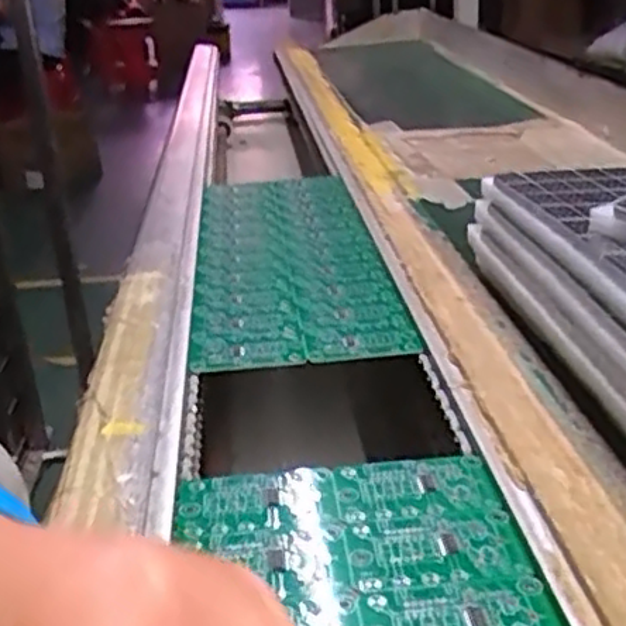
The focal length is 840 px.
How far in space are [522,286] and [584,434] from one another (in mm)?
114

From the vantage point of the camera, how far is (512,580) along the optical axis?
289 mm

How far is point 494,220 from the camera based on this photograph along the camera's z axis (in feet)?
1.637

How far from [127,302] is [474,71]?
3.952ft

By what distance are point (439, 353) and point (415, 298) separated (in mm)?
80

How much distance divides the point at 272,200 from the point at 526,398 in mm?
433

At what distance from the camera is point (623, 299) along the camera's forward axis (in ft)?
1.110

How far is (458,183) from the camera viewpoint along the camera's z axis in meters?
0.768

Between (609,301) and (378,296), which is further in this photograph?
(378,296)

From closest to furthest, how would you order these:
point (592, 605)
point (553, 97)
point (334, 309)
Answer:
point (592, 605), point (334, 309), point (553, 97)

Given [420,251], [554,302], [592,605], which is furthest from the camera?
[420,251]

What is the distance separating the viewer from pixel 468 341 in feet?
1.455

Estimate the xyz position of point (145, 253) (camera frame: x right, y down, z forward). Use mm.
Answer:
(-128, -46, 637)

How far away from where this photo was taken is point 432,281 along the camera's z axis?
0.526 metres

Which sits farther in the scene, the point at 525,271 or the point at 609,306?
the point at 525,271

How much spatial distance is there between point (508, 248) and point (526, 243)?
2.9 cm

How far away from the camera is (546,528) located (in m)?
0.303

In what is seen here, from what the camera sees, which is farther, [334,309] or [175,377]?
[334,309]

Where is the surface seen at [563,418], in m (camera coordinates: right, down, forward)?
(0.108, 0.045, 0.364)

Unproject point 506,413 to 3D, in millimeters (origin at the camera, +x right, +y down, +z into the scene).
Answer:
(86, 45, 375)

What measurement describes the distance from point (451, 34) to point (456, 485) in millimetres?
1615

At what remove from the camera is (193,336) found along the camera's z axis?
1.607 ft

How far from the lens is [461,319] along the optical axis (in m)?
0.470
